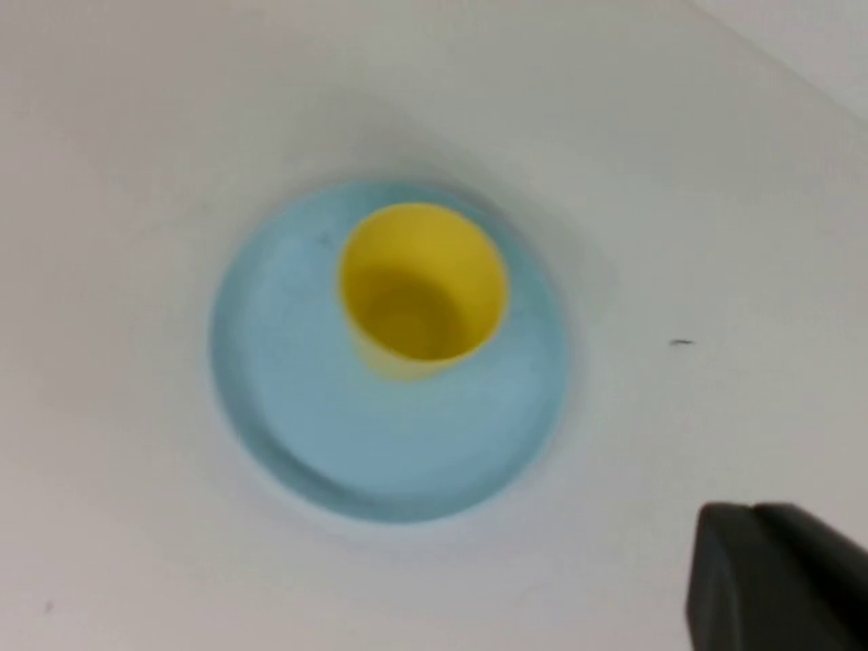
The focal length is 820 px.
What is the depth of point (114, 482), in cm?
41.7
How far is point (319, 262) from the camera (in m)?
0.449
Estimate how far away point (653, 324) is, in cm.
47.0
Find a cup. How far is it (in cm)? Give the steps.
Location: (423, 281)
Edges: (346, 316), (499, 254)
Size in pixels = sqrt((499 - 346)**2 + (316 - 254)**2) = 165 px
Real size ~ 8.7 cm
Depth = focal length * real size / size in pixels = 820 * 8.7 / 165 = 43.2 cm
